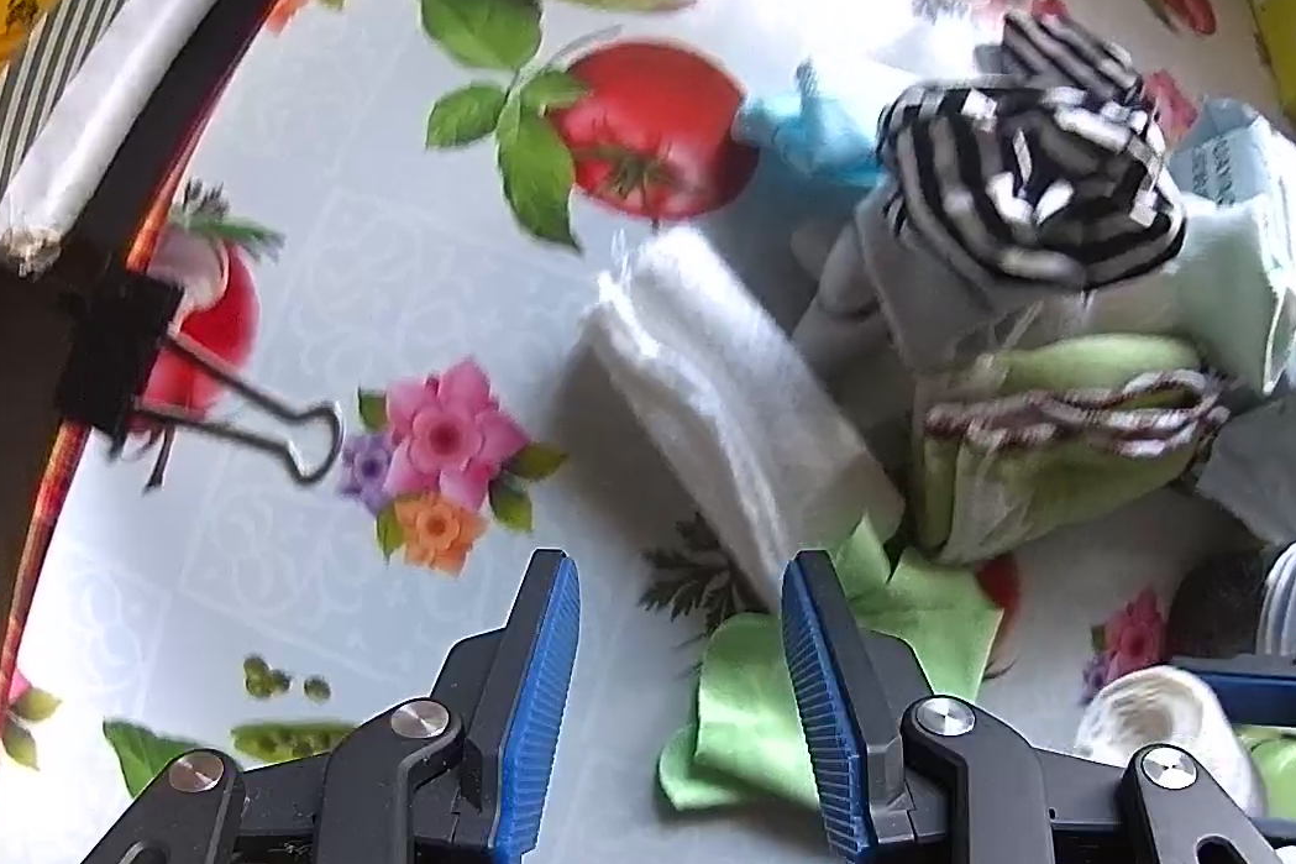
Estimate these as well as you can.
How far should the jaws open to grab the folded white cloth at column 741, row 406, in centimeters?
4.5 cm.
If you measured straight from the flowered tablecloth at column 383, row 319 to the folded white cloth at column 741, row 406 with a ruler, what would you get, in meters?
0.101 m.
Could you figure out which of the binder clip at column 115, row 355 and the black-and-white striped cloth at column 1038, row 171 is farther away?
The binder clip.
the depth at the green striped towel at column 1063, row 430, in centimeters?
19.0 cm.
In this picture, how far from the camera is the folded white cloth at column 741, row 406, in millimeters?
194 mm.
